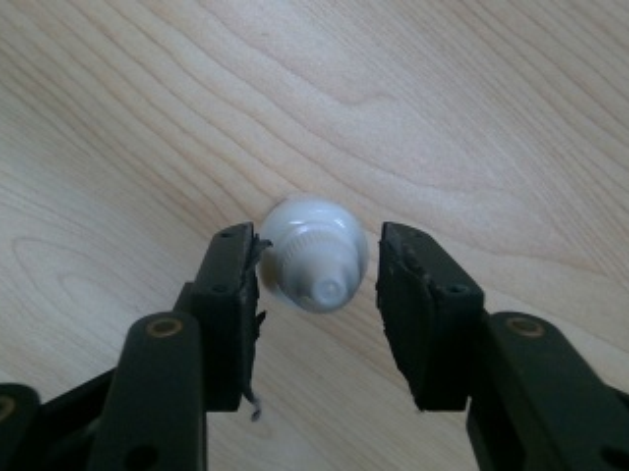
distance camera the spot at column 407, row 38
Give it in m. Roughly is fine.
Its depth is about 0.15 meters.
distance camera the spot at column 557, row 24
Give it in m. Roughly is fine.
Its depth is about 0.16 meters.
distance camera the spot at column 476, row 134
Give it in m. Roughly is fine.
Its depth is about 0.16 meters.
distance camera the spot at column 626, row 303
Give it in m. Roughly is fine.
Its depth is about 0.17 meters.
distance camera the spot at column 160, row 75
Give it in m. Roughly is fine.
Its depth is about 0.15 meters.
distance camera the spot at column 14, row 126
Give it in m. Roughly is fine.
Its depth is about 0.15 meters.
